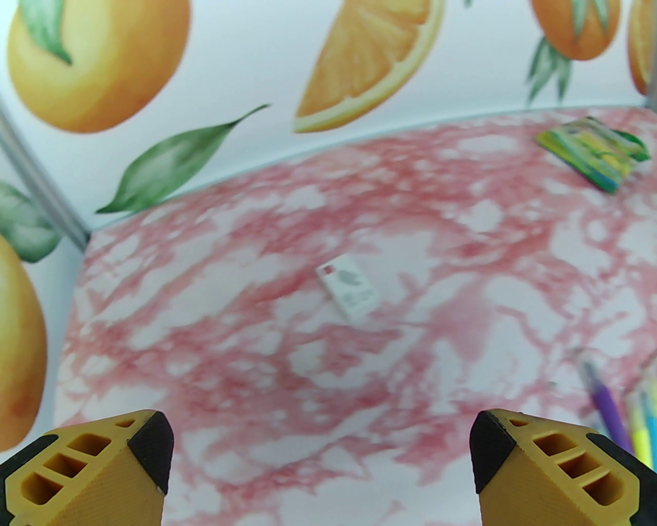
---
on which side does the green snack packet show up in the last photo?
right
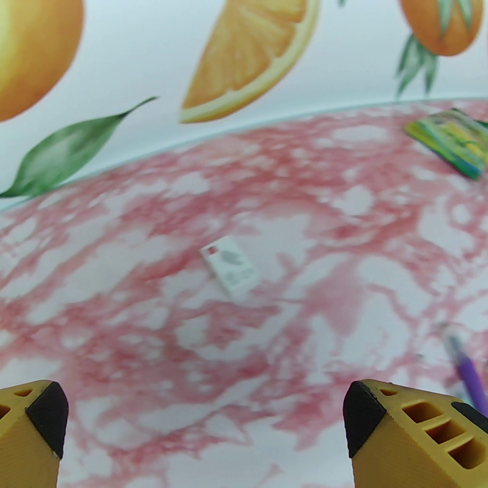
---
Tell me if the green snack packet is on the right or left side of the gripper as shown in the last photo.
right
